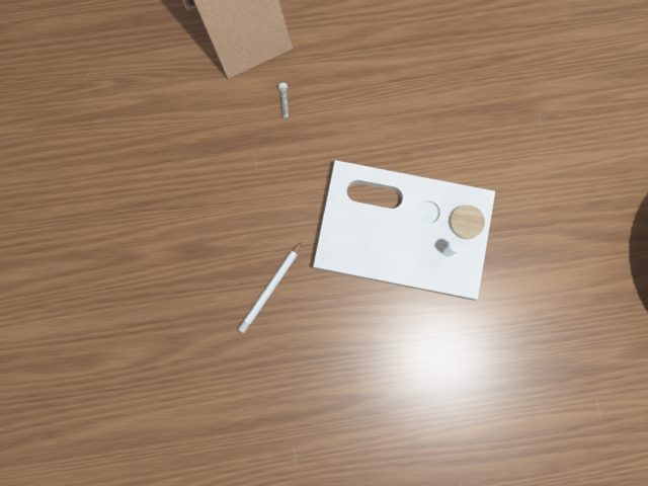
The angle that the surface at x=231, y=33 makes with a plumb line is 24 degrees.
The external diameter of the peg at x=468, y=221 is 0.033 m.
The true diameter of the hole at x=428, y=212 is 0.023 m.
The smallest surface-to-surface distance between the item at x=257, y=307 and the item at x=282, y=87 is 0.133 m.
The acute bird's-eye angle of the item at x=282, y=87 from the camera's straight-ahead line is 6 degrees.
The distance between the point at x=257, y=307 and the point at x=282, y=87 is 0.230 m.
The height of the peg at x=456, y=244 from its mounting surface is 0.039 m.
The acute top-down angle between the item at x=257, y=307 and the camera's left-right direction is 56 degrees.
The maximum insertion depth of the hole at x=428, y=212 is 0.006 m.
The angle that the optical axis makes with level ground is 81 degrees.
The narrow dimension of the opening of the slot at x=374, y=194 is 0.023 m.
